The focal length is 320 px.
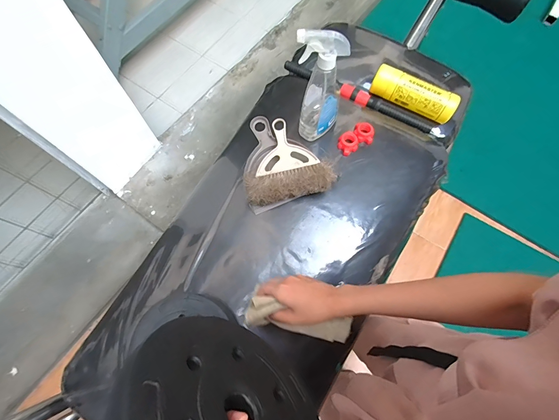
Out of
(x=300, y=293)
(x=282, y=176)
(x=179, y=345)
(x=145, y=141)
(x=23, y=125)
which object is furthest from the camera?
(x=145, y=141)

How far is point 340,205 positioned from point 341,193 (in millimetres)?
24

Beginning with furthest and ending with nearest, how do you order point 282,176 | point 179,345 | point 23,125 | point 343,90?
point 23,125
point 343,90
point 282,176
point 179,345

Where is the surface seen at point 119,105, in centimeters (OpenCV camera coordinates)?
(-55.3, -36.1, 110.2)

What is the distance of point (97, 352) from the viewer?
1.976 feet

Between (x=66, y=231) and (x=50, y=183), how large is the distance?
0.222 metres

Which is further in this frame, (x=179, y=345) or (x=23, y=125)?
(x=23, y=125)

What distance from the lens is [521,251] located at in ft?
4.088

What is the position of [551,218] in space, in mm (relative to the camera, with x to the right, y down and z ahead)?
(1355, 41, 1587)

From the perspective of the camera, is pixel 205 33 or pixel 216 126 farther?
pixel 205 33

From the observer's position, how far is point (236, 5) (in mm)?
2051

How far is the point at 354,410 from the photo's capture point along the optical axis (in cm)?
41.1

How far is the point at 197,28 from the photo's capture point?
1.988 m

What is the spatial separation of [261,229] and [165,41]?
1762mm

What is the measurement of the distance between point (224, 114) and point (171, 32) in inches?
36.88

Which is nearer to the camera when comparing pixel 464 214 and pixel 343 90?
pixel 343 90

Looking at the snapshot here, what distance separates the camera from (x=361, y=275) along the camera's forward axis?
63.9 cm

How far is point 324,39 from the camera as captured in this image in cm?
51.3

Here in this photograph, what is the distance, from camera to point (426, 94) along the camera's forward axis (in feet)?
2.333

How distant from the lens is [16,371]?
1102mm

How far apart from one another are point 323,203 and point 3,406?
1265mm

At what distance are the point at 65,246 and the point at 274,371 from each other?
133.2cm

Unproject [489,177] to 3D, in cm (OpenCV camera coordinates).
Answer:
(112.8, -17.3, 171.2)
